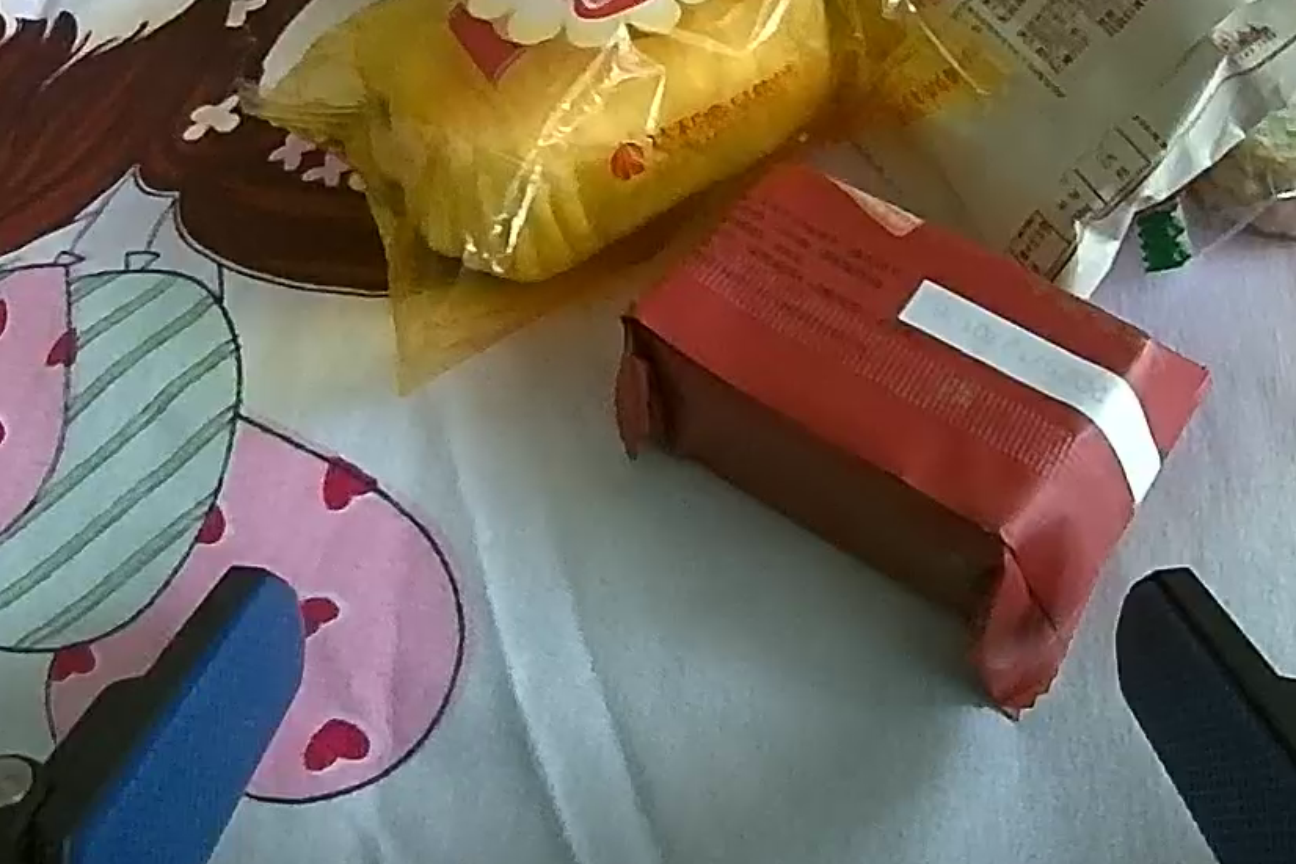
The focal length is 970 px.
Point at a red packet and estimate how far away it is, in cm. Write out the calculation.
Location: (844, 358)
Opposite edges: (819, 533), (983, 247)
Size in the image = sqrt((983 - 819)^2 + (533 - 247)^2) = 330 px
Actual size ≈ 4.5 cm
Depth = focal length * actual size / size in the image = 970 * 4.5 / 330 = 13.2 cm
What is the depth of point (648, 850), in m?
0.105
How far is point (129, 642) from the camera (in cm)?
11.7
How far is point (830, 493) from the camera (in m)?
0.120
